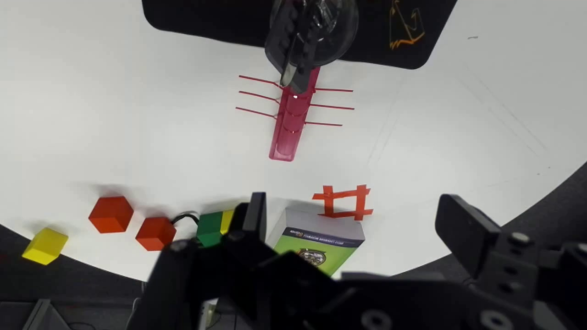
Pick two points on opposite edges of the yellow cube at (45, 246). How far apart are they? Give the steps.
True size ~ 5.8 cm
Edge pixels: (32, 240), (59, 253)
Size in the image = sqrt((59 - 32)**2 + (253 - 240)**2) = 30 px
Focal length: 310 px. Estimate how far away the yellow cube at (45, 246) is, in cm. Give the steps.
Distance = focal length * true size / size in the image = 310 * 5.8 / 30 = 59.9 cm
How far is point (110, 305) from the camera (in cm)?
245.6
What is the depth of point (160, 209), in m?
0.63
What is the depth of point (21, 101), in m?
0.45
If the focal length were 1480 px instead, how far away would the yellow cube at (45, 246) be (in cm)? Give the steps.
Distance = focal length * true size / size in the image = 1480 * 5.8 / 30 = 286.1 cm
